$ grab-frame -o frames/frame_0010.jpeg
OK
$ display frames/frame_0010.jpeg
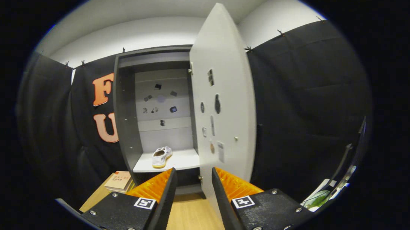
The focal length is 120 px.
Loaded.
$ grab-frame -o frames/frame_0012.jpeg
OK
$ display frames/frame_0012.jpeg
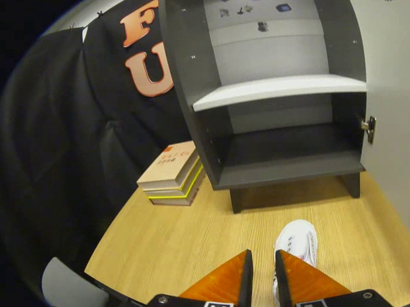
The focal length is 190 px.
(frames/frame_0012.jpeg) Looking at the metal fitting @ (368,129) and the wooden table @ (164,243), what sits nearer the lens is the metal fitting.
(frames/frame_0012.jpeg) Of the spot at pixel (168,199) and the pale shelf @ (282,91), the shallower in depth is the pale shelf @ (282,91).
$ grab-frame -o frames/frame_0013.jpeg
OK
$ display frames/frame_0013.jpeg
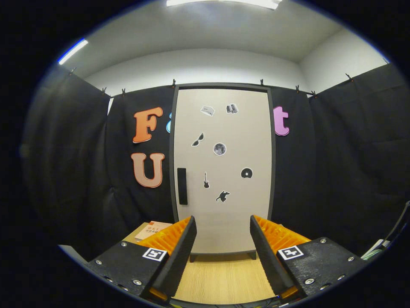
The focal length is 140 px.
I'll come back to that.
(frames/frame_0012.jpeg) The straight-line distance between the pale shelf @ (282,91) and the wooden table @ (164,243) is 45.3cm.
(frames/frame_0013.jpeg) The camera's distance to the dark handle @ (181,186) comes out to 44.9cm.
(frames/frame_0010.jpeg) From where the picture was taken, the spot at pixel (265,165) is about 100.9cm away.
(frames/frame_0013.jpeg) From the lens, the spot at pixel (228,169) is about 45.3cm away.
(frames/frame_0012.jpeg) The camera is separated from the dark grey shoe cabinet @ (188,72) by 33.7cm.
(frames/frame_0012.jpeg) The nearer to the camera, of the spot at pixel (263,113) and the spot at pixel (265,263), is the spot at pixel (265,263).
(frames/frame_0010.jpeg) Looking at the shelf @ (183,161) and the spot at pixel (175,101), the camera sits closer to the shelf @ (183,161).
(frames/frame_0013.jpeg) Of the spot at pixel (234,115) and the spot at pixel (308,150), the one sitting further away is the spot at pixel (308,150).
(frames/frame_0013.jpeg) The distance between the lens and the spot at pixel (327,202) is 70.1cm.
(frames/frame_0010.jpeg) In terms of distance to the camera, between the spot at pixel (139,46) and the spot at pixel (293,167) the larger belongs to the spot at pixel (139,46).
